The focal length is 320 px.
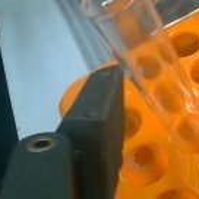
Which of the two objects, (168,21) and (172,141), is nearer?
(172,141)

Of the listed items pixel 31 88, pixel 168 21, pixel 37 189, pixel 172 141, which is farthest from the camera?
pixel 31 88

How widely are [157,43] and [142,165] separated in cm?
5.5

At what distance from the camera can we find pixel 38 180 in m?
0.06

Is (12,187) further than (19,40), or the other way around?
(19,40)

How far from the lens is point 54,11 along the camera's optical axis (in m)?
0.30

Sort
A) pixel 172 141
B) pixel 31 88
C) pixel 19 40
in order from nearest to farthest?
pixel 172 141, pixel 31 88, pixel 19 40

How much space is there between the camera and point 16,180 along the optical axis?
0.07m

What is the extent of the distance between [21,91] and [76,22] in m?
0.08

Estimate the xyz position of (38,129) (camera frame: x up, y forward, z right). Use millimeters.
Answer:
(-19, 217, -38)

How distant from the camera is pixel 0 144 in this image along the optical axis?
326 mm

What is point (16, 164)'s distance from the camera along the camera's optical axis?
69mm

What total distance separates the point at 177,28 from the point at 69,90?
6.1cm

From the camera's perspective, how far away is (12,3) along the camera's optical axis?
341 millimetres

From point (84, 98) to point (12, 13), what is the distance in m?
0.27

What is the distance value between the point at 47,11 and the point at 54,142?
253 mm

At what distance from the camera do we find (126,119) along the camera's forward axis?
139 millimetres

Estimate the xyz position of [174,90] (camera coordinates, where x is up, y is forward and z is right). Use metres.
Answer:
(0.003, 0.096, 0.023)

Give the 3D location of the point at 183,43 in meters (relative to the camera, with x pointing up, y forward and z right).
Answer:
(0.028, 0.155, 0.042)

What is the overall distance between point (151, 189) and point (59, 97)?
13.2cm

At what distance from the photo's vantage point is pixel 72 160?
7.2 cm

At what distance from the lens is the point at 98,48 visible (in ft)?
0.80
